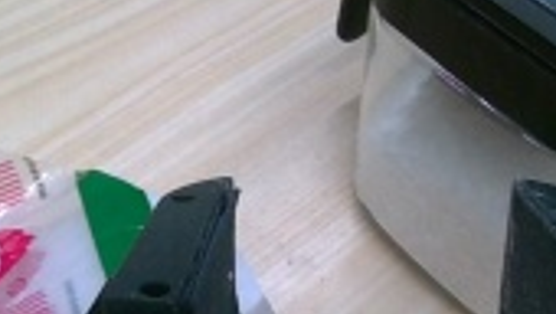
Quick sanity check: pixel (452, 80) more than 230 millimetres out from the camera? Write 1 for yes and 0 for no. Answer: 0
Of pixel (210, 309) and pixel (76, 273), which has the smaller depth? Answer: pixel (210, 309)
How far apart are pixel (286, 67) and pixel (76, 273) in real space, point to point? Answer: roughly 129 millimetres
